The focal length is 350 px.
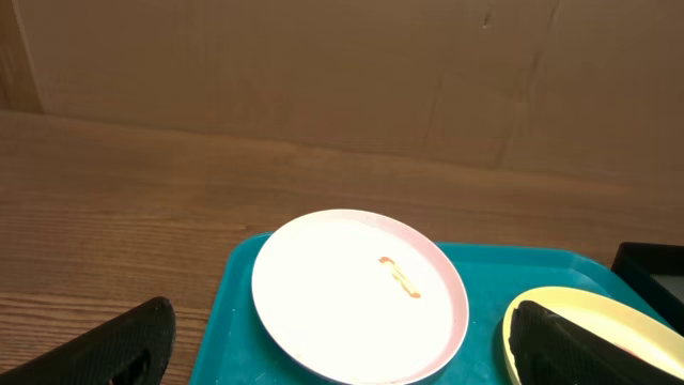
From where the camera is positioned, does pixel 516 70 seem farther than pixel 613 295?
Yes

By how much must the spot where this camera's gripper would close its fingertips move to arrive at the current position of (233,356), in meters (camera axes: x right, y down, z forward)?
(-0.081, 0.088, 0.161)

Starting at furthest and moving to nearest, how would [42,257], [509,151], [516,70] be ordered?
[509,151]
[516,70]
[42,257]

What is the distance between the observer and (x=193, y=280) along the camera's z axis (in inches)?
12.34

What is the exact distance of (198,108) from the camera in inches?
22.67

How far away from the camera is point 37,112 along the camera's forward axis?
22.64 inches

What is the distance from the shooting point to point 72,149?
49.1cm

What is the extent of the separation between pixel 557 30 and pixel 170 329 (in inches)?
25.37

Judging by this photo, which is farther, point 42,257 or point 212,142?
point 212,142

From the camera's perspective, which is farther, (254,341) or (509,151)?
(509,151)

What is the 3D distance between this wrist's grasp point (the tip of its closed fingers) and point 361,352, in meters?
0.195

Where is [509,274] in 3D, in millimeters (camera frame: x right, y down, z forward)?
(180, 88, 375)

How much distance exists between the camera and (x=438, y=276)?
0.330m

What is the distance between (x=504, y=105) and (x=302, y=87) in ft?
1.118

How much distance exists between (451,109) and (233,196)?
383 mm

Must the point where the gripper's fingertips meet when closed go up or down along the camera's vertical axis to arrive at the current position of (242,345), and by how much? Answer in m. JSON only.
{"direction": "down", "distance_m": 0.083}

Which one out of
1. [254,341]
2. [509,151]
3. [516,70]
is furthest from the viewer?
[509,151]

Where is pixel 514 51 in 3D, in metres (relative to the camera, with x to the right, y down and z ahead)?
(0.269, -0.223, 0.543)

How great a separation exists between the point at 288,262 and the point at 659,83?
67.8 centimetres

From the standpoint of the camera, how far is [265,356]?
26.0 centimetres

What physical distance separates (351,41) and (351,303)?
1.305 feet

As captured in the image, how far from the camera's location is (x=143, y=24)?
512 mm

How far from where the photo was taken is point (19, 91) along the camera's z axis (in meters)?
0.556

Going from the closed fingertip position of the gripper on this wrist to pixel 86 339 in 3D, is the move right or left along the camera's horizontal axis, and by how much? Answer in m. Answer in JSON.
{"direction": "left", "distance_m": 0.050}

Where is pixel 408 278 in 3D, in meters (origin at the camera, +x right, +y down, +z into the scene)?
(0.062, 0.082, 0.335)

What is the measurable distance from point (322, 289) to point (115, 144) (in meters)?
0.413

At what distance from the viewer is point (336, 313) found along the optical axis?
0.296 meters
